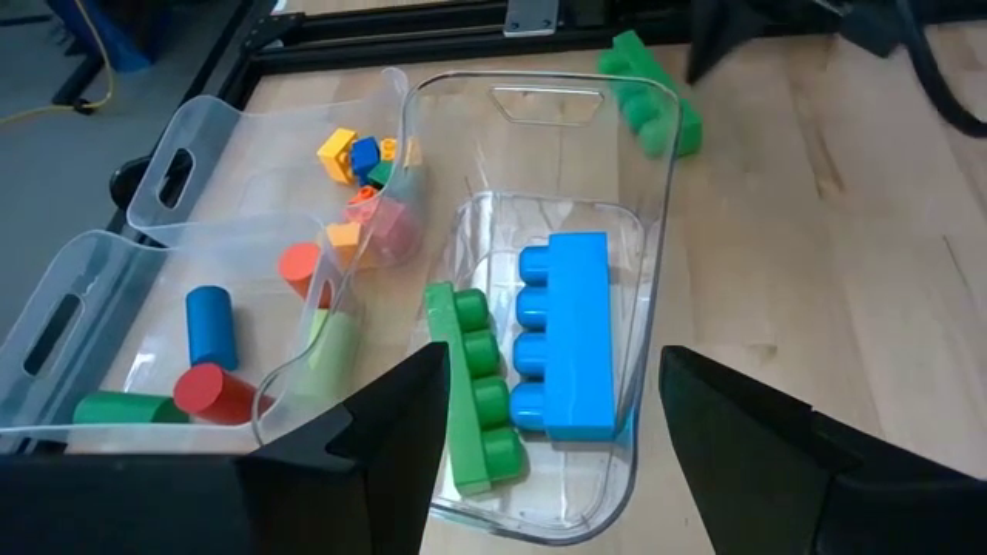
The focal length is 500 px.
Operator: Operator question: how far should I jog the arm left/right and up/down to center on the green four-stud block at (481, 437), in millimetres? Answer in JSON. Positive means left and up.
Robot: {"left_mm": 20, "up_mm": -119}
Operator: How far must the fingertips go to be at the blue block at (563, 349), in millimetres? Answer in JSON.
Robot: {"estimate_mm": 184}
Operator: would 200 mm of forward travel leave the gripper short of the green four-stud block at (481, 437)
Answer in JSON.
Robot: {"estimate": false}
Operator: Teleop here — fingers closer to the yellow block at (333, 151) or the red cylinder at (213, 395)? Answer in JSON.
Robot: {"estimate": "red cylinder"}
